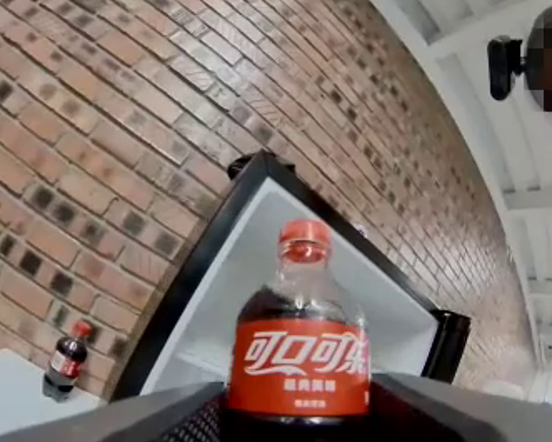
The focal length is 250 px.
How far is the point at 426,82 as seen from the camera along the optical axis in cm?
110.5

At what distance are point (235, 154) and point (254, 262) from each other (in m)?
0.285

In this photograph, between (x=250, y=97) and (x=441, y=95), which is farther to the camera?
(x=441, y=95)

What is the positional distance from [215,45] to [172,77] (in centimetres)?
15.7

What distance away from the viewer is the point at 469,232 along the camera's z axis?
1209 mm

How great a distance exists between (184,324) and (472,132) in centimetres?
189.1

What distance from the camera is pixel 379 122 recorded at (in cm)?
86.0

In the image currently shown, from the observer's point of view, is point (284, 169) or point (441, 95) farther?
point (441, 95)

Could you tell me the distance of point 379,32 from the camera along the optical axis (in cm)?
94.9

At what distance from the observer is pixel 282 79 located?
675 millimetres

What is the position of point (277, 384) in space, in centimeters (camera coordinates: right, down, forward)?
(0.0, 6.3, 8.4)

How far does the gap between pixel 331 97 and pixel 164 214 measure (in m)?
0.605

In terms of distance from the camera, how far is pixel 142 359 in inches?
7.00

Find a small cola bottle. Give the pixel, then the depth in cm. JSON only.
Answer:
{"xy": [67, 361], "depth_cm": 31.4}

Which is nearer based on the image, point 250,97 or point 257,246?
point 257,246

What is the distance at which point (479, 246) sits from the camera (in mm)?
1291

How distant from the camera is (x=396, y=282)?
1.019 feet

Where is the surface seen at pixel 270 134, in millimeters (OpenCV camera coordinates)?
(-14, -225, 641)
